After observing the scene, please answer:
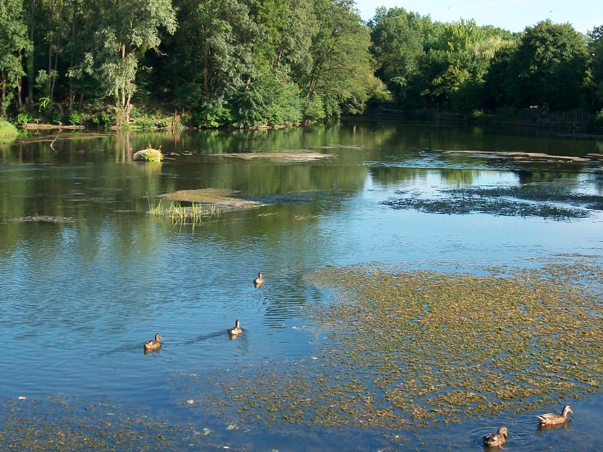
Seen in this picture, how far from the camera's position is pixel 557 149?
155 feet

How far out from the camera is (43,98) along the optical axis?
57.7 metres

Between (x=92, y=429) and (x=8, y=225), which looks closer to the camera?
(x=92, y=429)

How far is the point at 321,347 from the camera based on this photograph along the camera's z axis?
1100 cm

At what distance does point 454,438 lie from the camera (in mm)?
8172

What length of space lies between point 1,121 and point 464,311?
4700 centimetres

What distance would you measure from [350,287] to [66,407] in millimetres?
6518

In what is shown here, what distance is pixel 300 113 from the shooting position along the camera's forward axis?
7448 centimetres

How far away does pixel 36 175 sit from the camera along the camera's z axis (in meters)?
30.8

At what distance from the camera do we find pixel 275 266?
15.9 m

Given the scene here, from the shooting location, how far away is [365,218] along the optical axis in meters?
21.9

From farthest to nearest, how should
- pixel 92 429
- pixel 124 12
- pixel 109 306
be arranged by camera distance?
pixel 124 12
pixel 109 306
pixel 92 429

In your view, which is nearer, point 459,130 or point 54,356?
point 54,356

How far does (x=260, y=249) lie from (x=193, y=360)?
714 centimetres

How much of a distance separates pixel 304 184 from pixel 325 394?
20.7 meters

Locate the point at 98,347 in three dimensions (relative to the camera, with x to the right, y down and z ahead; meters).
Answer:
(-3.12, 1.87, 11.11)

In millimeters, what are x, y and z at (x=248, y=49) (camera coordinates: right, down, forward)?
(-4468, -15028, 59947)

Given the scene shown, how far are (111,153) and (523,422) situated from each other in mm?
34849

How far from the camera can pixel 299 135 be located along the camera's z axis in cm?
6050

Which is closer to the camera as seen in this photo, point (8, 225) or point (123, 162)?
point (8, 225)

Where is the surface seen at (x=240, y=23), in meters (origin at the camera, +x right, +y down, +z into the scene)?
(-5.18, -17.07, 59.47)

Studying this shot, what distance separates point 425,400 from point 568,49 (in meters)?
72.8

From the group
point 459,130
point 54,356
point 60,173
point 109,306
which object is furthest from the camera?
point 459,130
